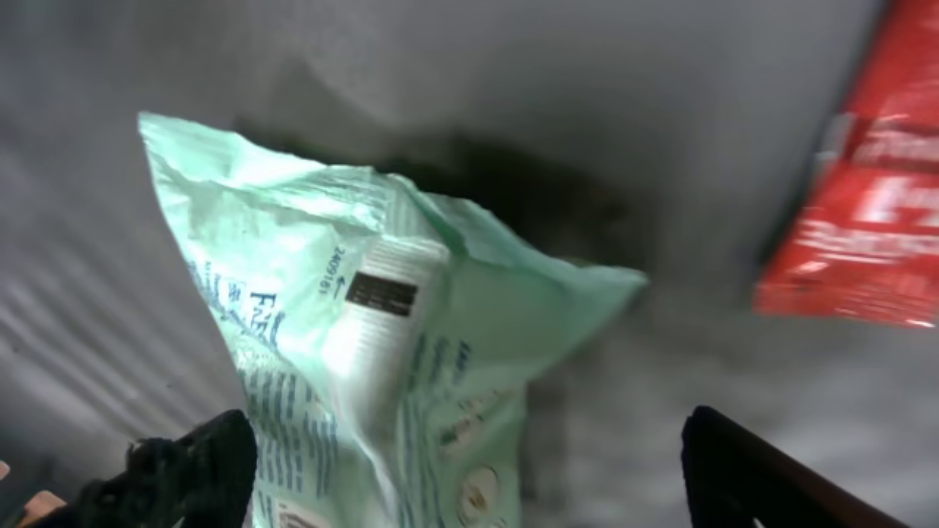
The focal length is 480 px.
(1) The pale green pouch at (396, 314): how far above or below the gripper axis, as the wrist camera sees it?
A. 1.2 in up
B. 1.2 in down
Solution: A.
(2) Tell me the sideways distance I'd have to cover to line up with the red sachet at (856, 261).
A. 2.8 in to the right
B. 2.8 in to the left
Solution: A.
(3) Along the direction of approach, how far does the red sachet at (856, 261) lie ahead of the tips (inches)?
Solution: 0.3 in.
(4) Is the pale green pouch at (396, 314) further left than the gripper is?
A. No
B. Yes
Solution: B.
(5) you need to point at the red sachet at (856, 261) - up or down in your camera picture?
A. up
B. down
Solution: A.
